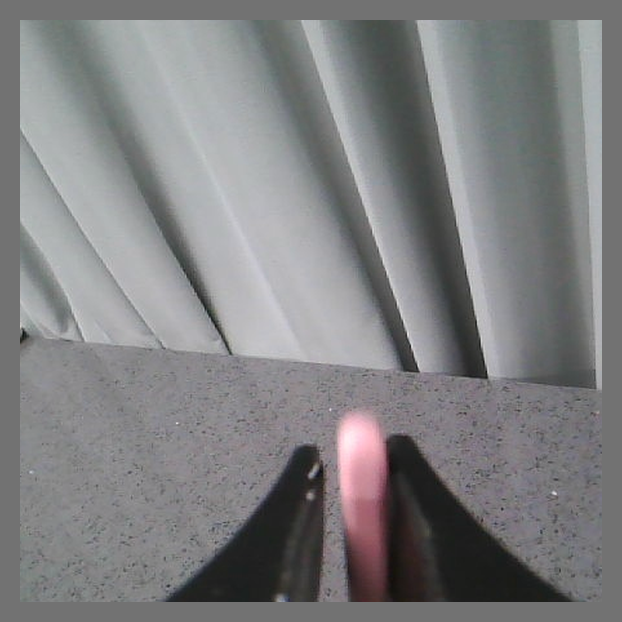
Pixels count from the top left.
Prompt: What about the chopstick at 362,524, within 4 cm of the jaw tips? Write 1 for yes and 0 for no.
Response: 1

